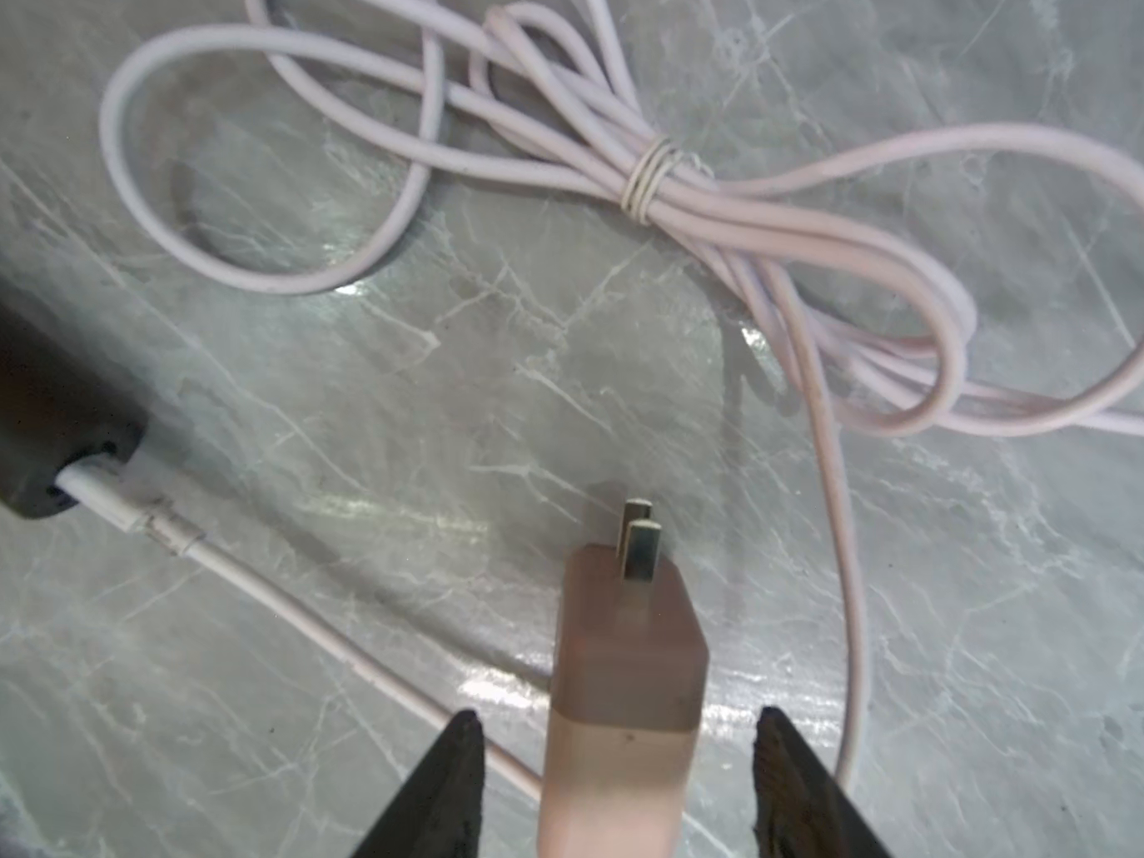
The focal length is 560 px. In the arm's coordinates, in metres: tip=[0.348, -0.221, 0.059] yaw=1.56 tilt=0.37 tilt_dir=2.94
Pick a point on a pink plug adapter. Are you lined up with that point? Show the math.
Pink plug adapter: pixel (627, 667)
Going straight down, the gripper lands at: (622, 733)
Error right in the picture ≈ 0.001 m
Error up in the picture ≈ 0.010 m
Picture right, in the arm's axes = (cos(yaw), sin(yaw)) = (cos(1.56), sin(1.56)) = (0.011, 1.000)
Picture up, in the arm's axes = (-sin(yaw), cos(yaw)) = (-1.000, 0.011)
Move = error right * picture right + error up * picture up = 0.001 * (0.011, 1.000) + 0.010 * (-1.000, 0.011) = (-0.010, 0.001) m
New position = tip + move = (0.348, -0.221) + (-0.010, 0.001) = (0.338, -0.220) m
Distance to move = sqrt((-0.010)^2 + 0.001^2) = 0.010 m
Lined up (within 0.02 m)? 0.010 < 0.02, so yes
